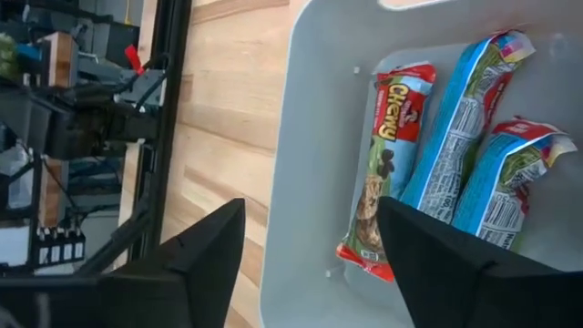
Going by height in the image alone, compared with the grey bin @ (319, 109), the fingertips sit lower.
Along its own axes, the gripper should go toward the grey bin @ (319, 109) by 0.007 m right and 0.021 m up.
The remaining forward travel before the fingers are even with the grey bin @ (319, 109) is 0.086 m.
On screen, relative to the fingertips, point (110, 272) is lower.
